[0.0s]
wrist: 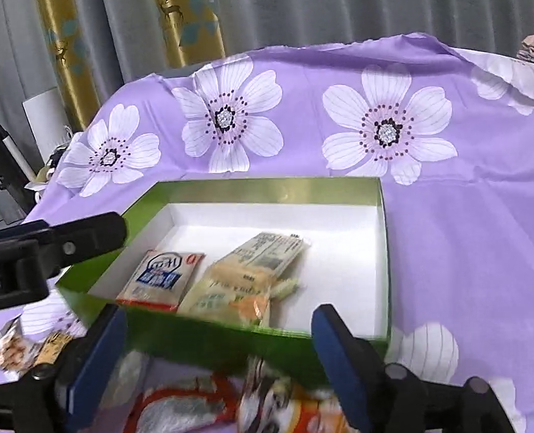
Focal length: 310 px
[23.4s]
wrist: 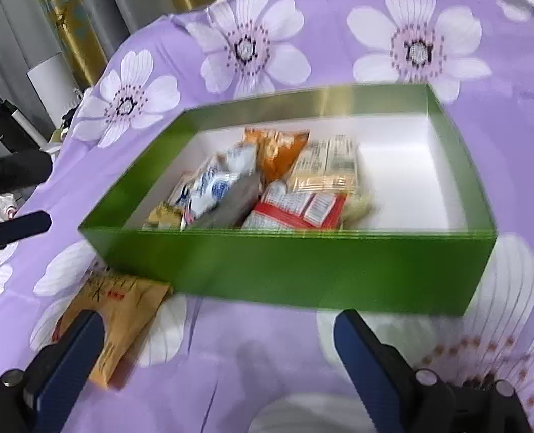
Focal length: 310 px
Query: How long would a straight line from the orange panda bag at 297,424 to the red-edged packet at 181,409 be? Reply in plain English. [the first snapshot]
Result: The 3D distance between the orange panda bag at 297,424 and the red-edged packet at 181,409 comes to 7.8cm.
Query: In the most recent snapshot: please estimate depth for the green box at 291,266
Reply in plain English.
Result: The camera is separated from the green box at 291,266 by 16.3cm.
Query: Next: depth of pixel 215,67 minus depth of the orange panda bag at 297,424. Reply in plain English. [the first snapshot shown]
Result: The depth of pixel 215,67 exceeds that of the orange panda bag at 297,424 by 40.8cm.
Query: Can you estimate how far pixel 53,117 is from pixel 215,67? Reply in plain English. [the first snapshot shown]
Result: distance from pixel 215,67 to pixel 53,117 is roughly 81.5cm
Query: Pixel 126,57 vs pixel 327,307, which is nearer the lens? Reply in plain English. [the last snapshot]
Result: Comparing how far pixel 126,57 and pixel 327,307 are from the camera, the nearer is pixel 327,307.
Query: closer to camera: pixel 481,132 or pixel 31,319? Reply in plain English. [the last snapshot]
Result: When pixel 481,132 and pixel 31,319 are compared by distance to the camera, the closer is pixel 31,319.
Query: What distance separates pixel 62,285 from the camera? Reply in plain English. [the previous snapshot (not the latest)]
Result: The depth at pixel 62,285 is 23.1cm.
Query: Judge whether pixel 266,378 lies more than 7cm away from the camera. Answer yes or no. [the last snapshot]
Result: yes
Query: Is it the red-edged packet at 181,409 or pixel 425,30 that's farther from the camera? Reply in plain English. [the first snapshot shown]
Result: For the red-edged packet at 181,409 versus pixel 425,30, the deeper object is pixel 425,30.
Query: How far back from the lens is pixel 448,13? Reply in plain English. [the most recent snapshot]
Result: The z-distance from the camera to pixel 448,13 is 35.0cm.
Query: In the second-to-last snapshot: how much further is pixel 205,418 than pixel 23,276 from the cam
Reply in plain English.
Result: Relative to pixel 23,276, pixel 205,418 is further back by 8.8cm.
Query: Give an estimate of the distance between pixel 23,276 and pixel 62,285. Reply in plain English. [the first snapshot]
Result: Measured point to point, pixel 23,276 and pixel 62,285 are 19.6cm apart.
